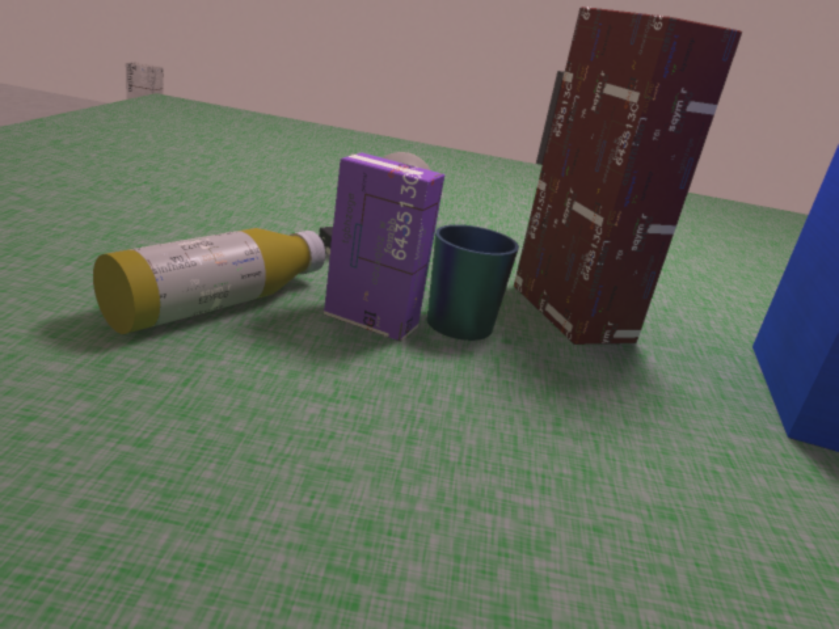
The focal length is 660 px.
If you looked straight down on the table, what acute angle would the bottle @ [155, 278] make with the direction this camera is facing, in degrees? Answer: 36
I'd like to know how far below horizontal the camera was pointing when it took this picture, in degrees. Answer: 25
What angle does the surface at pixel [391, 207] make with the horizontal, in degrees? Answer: 90
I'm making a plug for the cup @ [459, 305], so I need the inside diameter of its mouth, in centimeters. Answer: 5
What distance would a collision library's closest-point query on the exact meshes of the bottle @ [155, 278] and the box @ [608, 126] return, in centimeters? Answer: 16
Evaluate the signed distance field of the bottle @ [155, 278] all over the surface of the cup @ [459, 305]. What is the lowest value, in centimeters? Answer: 8
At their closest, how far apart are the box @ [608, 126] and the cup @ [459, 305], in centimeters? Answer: 5
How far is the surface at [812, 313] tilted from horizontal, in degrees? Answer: 90
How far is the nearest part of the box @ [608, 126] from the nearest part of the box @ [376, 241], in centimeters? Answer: 11
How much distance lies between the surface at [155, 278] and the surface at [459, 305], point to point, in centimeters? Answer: 18
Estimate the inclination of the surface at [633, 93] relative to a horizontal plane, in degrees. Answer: 90
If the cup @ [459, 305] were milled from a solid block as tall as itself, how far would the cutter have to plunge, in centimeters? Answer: 6
